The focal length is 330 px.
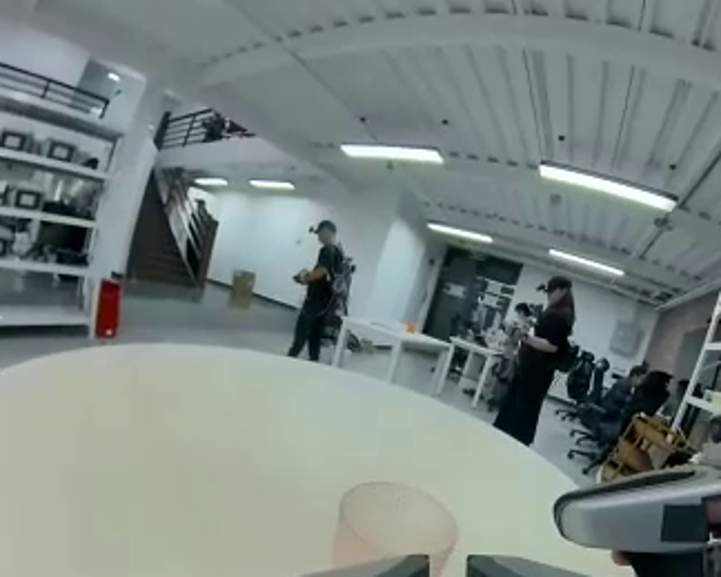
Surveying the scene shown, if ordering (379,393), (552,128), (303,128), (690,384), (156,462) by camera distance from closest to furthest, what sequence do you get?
(156,462) < (379,393) < (690,384) < (552,128) < (303,128)

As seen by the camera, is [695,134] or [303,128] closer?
[695,134]

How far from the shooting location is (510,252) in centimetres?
481.0

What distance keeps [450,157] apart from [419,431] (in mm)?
4026

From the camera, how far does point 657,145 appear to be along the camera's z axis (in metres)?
2.173

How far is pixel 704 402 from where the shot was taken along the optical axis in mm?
1321

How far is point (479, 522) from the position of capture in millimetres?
325

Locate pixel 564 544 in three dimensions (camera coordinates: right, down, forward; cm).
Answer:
(24.6, 31.4, 28.5)

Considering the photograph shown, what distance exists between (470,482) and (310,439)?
0.259 meters

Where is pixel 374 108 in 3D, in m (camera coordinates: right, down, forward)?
(0.085, -1.944, 3.692)

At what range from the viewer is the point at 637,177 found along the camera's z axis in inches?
105.15

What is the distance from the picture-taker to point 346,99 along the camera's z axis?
12.091 feet

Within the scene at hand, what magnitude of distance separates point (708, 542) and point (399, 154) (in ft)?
12.965

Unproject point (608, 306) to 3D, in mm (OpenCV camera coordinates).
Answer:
(3592, 62, 4158)

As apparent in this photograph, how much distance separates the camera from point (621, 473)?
1.876 meters

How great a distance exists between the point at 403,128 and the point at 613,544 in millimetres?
4272

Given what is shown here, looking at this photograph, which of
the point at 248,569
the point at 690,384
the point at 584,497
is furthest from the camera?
the point at 690,384

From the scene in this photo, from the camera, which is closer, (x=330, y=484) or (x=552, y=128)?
(x=330, y=484)

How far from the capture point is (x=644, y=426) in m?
1.734

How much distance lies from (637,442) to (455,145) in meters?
3.597

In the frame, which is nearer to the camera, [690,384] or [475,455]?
[475,455]

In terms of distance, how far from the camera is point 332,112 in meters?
4.037

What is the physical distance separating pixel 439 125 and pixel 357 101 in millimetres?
893
